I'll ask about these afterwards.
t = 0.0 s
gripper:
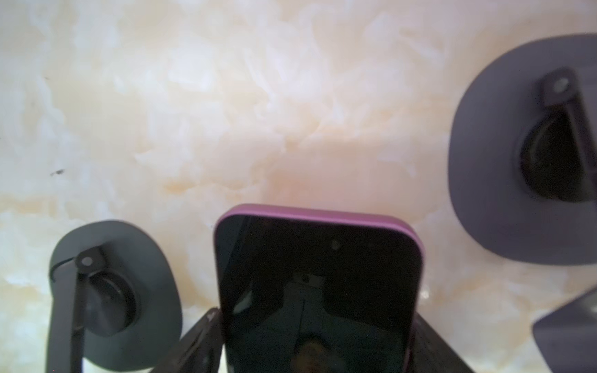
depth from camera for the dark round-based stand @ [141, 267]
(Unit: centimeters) Roughly 13 cm.
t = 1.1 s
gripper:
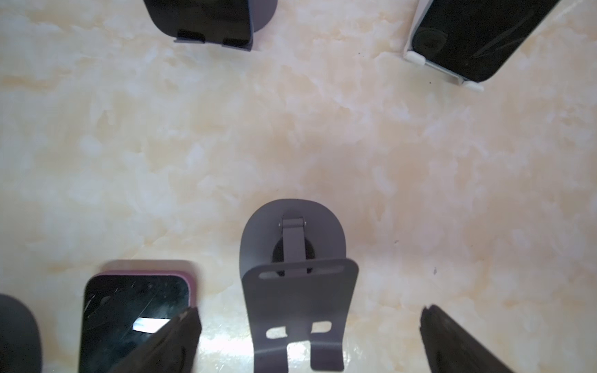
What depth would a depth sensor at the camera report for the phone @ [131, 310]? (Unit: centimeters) About 16 cm.
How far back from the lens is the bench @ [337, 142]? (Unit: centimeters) Depth: 19 cm.
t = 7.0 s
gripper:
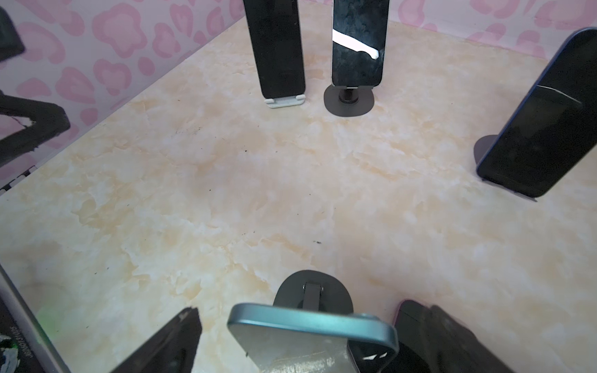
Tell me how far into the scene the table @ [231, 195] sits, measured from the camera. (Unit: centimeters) 31 cm, roughly.
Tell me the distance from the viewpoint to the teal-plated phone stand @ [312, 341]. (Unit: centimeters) 9 cm, roughly.
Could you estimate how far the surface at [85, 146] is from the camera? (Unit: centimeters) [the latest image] Roughly 39 cm from the viewpoint.
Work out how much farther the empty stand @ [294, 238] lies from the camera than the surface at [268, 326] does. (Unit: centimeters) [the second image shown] Depth difference is 3 cm.
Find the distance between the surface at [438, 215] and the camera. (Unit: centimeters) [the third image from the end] Maybe 10 cm.
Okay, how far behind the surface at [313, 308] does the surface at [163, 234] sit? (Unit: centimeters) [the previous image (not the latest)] Looks like 4 cm.
